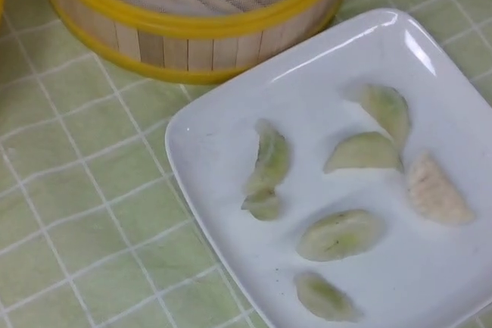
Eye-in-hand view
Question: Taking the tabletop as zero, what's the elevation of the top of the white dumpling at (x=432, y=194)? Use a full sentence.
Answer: The top of the white dumpling at (x=432, y=194) is 1.1 in above the tabletop.

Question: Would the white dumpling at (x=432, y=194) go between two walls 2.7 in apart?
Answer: Yes

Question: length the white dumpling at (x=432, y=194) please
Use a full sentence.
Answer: Based on the photo, the length of the white dumpling at (x=432, y=194) is estimated at 2.1 in.

